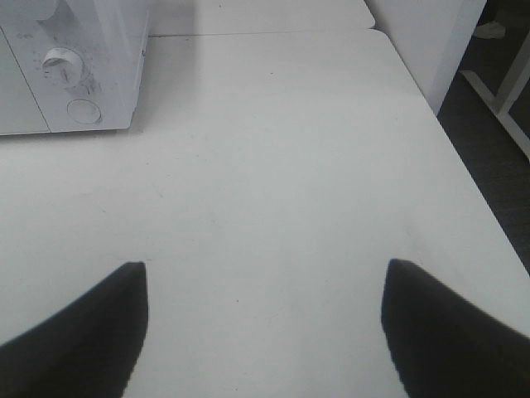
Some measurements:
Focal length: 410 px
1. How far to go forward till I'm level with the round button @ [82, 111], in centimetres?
37.9 centimetres
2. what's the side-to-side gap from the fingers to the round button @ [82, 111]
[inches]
left 7.9 inches
